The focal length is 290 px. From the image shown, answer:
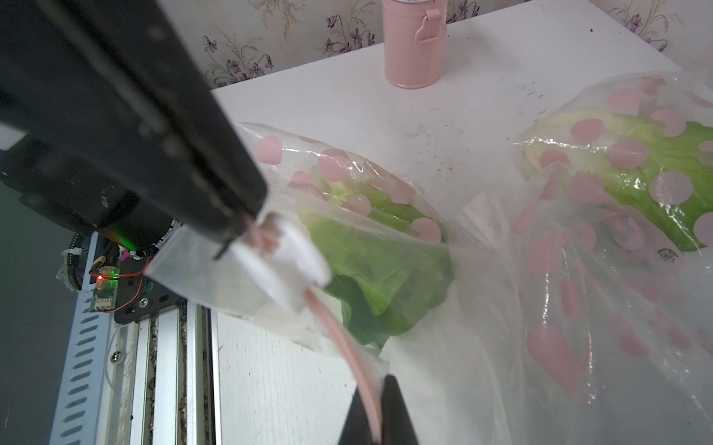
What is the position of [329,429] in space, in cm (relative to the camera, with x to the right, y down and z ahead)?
(-2.2, 16.7, 25.2)

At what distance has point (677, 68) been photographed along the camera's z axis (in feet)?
1.36

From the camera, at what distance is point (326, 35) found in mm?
564

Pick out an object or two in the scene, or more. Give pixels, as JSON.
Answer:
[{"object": "pink zip strip", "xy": [347, 337]}, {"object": "white slider", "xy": [289, 260]}]

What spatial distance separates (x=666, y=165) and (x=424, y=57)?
30.4 cm

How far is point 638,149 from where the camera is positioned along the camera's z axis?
0.24 meters

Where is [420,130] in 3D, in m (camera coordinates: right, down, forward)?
(0.092, -0.121, 0.410)

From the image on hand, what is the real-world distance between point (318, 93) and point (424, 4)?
194mm

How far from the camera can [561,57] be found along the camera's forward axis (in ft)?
1.49

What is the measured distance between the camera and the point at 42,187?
23.8 cm

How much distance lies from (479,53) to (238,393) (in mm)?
561

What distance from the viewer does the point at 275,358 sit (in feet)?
0.94

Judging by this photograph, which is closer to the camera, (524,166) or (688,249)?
(688,249)

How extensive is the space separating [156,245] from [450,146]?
377 millimetres

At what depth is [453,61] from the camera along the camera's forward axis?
47.8cm

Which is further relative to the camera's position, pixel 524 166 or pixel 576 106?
pixel 524 166

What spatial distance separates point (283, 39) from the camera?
54.9cm

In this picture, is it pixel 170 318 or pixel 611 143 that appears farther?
pixel 170 318
